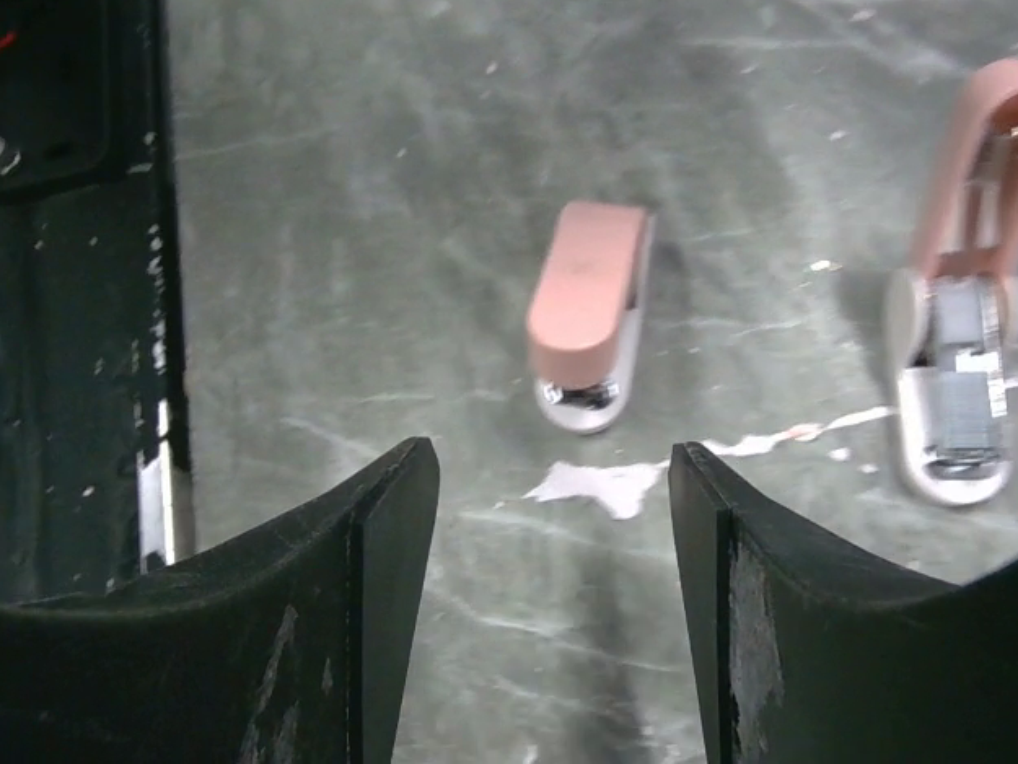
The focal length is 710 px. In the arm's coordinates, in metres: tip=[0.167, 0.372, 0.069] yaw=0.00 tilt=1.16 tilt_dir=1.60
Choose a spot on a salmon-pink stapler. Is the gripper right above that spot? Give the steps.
Salmon-pink stapler: at (953, 307)
Where the gripper would land: (575, 493)
Offset right in the image ≈ 0.105 m
Offset up in the image ≈ 0.047 m
Image right, in the arm's axes = (cos(yaw), sin(yaw)) = (cos(0.00), sin(0.00)) = (1.000, 0.000)
Image up, in the arm's axes = (-sin(yaw), cos(yaw)) = (0.000, 1.000)
Move = offset right × image right + offset up × image up = 0.105 × (1.000, 0.000) + 0.047 × (0.000, 1.000) = (0.105, 0.047) m
Goal = tip + move = (0.167, 0.372) + (0.105, 0.047) = (0.272, 0.419) m
Distance to move = √(0.105² + 0.047²) = 0.115 m
Lined up (within 0.02 m)? 0.115 ≥ 0.02, so no
